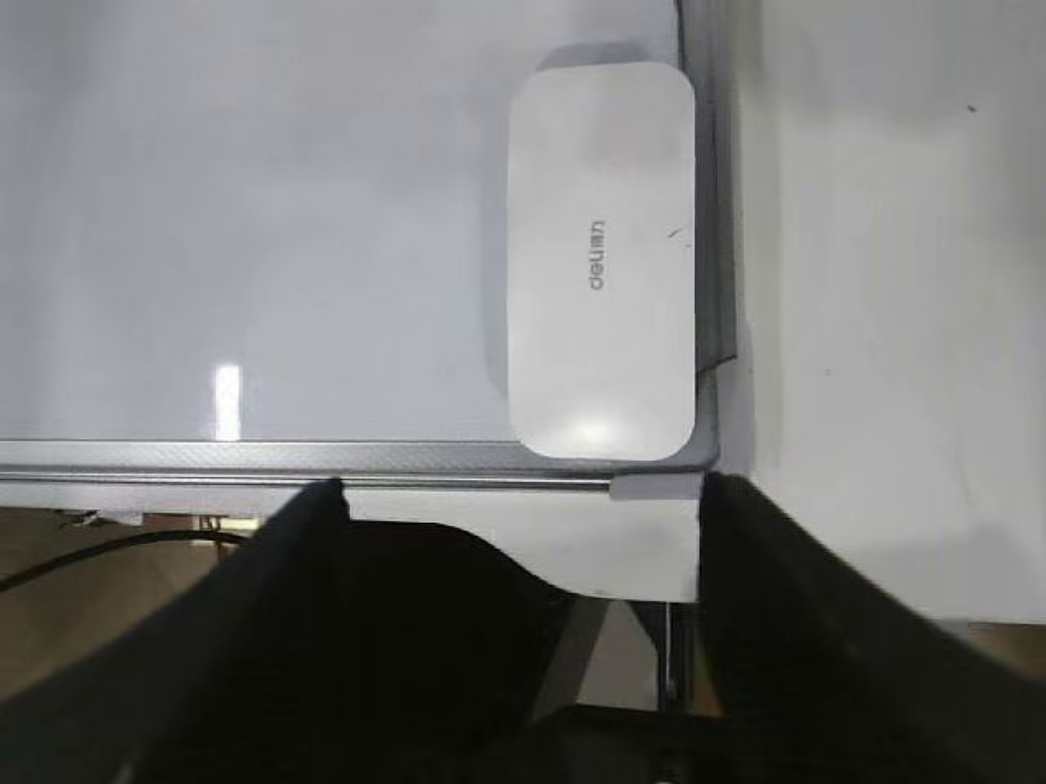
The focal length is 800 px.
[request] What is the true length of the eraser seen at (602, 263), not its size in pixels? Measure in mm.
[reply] close to 129 mm
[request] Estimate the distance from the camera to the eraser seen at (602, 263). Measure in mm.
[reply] Looks like 253 mm.
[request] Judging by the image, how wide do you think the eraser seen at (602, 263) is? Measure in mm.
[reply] About 59 mm across.
